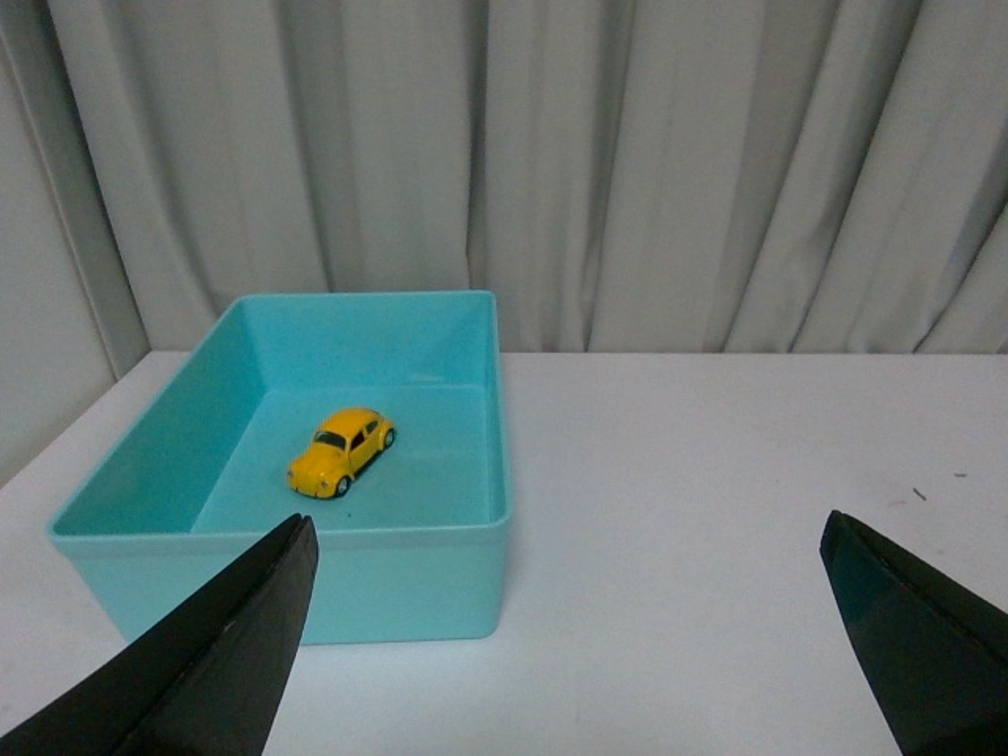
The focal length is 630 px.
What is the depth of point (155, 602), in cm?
33.6
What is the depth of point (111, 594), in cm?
32.9
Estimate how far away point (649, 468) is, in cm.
53.3
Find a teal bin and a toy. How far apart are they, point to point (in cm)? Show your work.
Teal bin: at (186, 492), depth ≈ 44.7 cm
Toy: at (348, 441), depth ≈ 47.3 cm
Gap across the image ≈ 11.5 cm
Depth gap = 47.3 − 44.7 = 2.6 cm
Total distance = √(gap across the image² + depth gap²) = √(11.5² + 2.6²) = 11.8 cm
